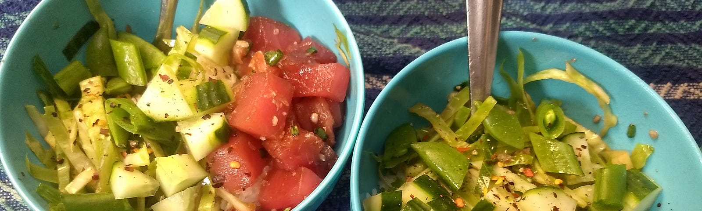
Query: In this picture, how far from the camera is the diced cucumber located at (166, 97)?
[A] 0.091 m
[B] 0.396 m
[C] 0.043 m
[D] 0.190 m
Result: D
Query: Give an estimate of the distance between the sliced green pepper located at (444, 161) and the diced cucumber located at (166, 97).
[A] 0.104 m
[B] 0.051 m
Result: A
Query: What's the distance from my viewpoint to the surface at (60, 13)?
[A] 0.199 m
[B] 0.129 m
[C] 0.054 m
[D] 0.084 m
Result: A
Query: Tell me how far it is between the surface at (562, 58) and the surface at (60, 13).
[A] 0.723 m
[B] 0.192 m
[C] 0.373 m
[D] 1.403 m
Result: B
